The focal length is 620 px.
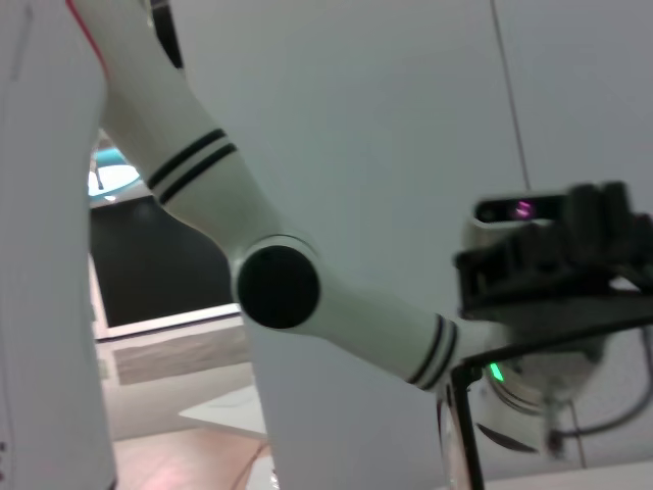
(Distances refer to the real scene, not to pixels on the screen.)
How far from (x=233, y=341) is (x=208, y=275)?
0.606 meters

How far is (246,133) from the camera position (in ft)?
2.466

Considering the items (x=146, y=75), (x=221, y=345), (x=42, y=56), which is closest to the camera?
(x=42, y=56)

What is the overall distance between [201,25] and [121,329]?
161.29 inches

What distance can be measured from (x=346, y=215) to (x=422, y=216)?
92 millimetres

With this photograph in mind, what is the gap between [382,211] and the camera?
29.17 inches

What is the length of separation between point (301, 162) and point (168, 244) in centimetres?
386.6

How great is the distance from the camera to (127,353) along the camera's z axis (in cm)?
411.5

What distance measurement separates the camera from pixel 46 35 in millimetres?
327

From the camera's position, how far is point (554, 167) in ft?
2.365

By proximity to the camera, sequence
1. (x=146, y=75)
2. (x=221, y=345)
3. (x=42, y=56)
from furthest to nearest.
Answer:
(x=221, y=345), (x=146, y=75), (x=42, y=56)

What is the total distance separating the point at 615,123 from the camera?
2.337ft

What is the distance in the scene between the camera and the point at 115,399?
344.7cm

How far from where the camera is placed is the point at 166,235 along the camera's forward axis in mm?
4436

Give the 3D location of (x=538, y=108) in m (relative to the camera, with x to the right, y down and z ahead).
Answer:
(0.236, -0.160, 0.718)

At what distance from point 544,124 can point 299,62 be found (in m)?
0.296

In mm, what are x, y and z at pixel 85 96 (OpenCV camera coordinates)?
(-142, -86, 356)

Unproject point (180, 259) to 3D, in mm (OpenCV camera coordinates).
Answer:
(-1102, 92, 4443)

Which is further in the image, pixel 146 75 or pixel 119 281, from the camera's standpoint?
pixel 119 281

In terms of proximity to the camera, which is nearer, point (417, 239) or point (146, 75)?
point (146, 75)

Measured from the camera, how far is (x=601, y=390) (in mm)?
744

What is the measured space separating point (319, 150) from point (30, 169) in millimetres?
461
